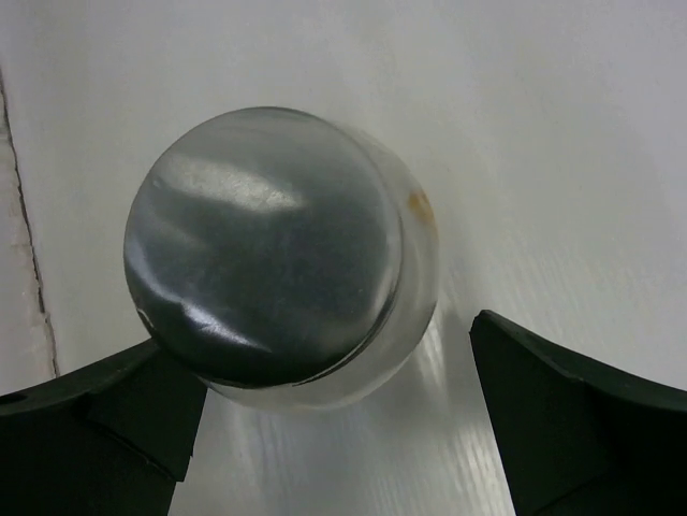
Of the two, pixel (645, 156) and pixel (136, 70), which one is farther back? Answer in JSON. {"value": "pixel (136, 70)"}
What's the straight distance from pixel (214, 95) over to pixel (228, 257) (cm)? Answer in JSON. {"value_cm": 17.6}
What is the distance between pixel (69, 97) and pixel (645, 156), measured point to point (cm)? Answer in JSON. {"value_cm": 29.1}
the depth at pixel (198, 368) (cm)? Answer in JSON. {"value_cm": 7.2}
